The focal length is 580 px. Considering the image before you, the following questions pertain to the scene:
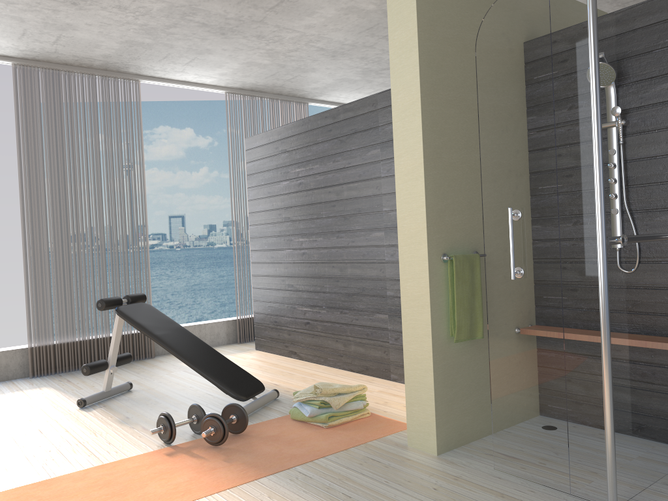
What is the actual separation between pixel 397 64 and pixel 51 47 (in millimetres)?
3313

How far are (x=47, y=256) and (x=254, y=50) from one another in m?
2.58

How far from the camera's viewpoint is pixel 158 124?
3396cm

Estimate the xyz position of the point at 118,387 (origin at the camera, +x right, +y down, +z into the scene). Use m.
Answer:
(-1.60, 1.01, 4.29)

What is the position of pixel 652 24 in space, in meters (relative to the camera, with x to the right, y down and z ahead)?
(1.33, -0.94, 2.42)

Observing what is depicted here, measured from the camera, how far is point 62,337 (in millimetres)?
5181

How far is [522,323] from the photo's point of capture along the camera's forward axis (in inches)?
95.2

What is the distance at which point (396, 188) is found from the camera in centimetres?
293

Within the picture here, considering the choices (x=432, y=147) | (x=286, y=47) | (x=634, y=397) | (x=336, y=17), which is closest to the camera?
(x=634, y=397)

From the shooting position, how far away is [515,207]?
2.42 metres

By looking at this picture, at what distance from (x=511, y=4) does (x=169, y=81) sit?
4.22 meters

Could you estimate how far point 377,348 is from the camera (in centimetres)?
442

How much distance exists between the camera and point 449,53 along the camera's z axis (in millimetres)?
2905

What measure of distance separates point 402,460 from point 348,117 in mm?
2737

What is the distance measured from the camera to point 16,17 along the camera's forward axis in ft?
13.5

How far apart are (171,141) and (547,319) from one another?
112ft

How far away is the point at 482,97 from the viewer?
99.3 inches

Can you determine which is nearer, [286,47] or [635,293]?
[635,293]

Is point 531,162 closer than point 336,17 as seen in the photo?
Yes

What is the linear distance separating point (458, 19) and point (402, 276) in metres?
1.35

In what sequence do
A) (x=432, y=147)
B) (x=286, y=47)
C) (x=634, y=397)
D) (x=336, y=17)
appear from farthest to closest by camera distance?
(x=286, y=47)
(x=336, y=17)
(x=432, y=147)
(x=634, y=397)

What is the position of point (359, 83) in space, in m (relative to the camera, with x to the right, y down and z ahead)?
(0.28, -1.82, 6.28)

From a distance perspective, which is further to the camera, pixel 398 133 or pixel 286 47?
pixel 286 47
